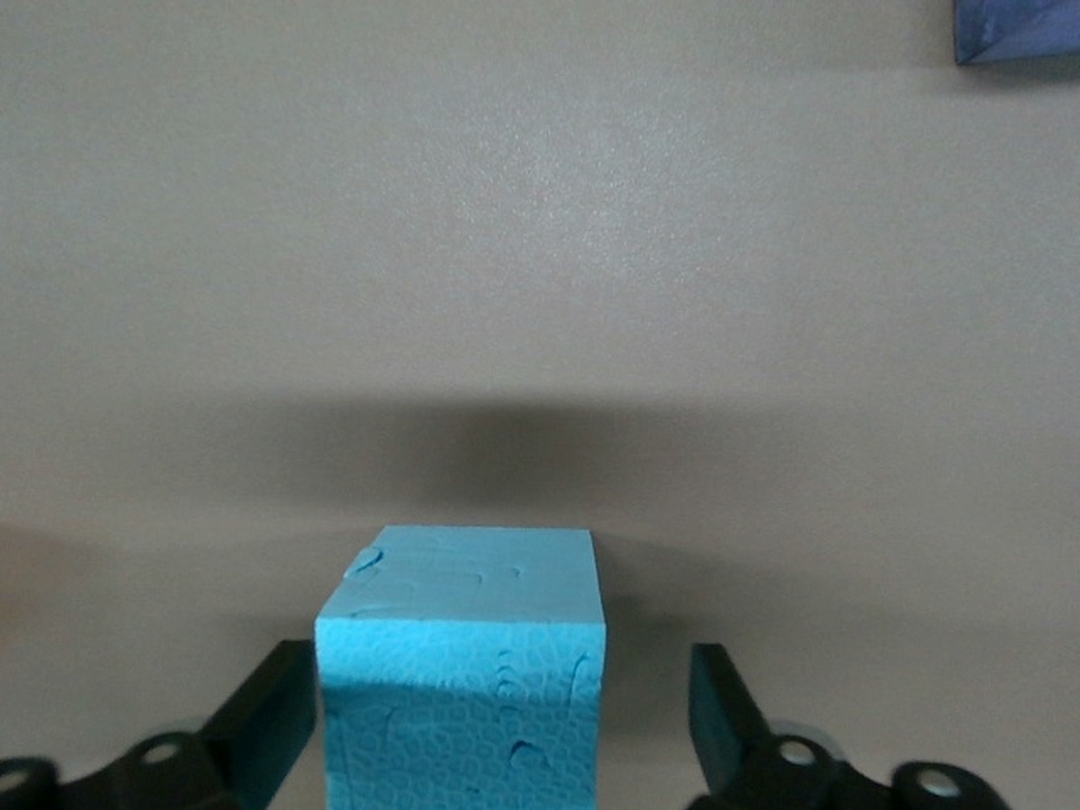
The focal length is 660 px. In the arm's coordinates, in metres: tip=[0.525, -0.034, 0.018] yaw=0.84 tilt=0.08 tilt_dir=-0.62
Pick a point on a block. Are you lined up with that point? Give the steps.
Block: pixel (464, 658)
Spot straight below the gripper: (504, 659)
Gap right in the image ≈ -0.006 m
Gap up in the image ≈ 0.017 m
Image right, in the arm's axes = (cos(yaw), sin(yaw)) = (cos(0.84), sin(0.84)) = (0.667, 0.745)
Image up, in the arm's axes = (-sin(yaw), cos(yaw)) = (-0.745, 0.667)
Move = gap right × image right + gap up × image up = -0.006 × (0.667, 0.745) + 0.017 × (-0.745, 0.667) = (-0.017, 0.007) m
New position = tip + move = (0.525, -0.034) + (-0.017, 0.007) = (0.508, -0.027) m
Distance to move = √((-0.017)² + 0.007²) = 0.018 m
Lined up (within 0.02 m)? 0.018 < 0.02, so yes
